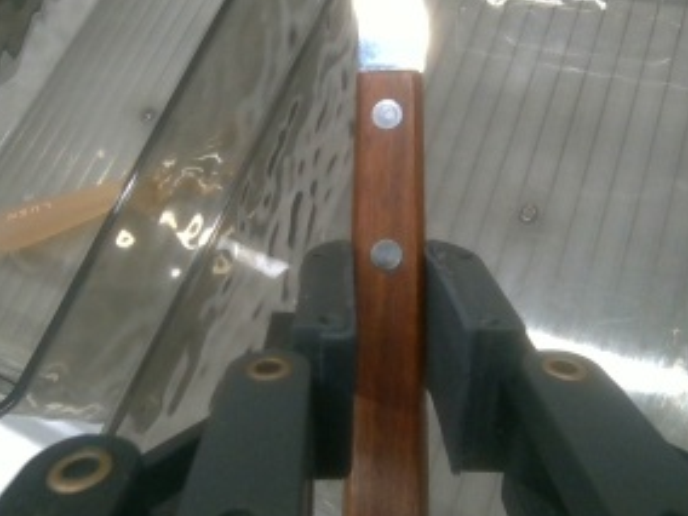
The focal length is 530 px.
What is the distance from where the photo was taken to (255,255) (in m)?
0.216

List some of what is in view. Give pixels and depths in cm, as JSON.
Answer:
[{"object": "knife", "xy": [386, 185], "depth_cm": 9.1}, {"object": "small pale utensil", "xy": [47, 219], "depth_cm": 23.0}]

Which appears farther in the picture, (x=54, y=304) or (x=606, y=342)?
(x=54, y=304)

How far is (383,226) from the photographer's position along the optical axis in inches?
3.55

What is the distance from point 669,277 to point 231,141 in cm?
16.5

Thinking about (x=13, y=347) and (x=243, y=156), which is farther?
(x=13, y=347)

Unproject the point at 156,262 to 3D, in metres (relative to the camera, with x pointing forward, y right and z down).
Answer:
(0.171, -0.061, 0.002)

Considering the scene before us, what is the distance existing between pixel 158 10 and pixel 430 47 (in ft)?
0.495

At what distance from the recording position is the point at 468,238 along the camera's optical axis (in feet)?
0.672

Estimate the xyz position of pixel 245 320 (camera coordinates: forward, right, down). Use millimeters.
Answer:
(210, -39, 25)

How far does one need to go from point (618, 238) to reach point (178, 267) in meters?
0.160

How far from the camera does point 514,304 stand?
19.4 centimetres

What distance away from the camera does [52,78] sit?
27.9 centimetres

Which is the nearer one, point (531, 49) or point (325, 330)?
point (325, 330)

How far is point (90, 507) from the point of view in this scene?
0.051m

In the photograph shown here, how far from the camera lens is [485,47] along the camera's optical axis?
234 millimetres

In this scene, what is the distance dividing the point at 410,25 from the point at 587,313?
0.446 feet

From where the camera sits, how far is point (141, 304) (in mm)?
170
